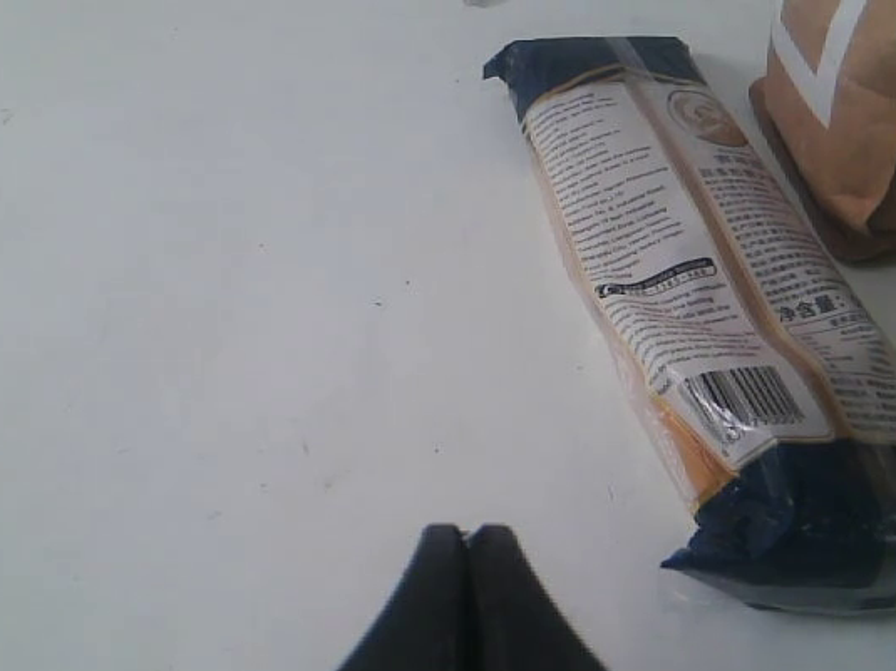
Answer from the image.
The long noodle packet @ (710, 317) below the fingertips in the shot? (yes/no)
No
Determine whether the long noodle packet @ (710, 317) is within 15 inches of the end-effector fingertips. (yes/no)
Yes
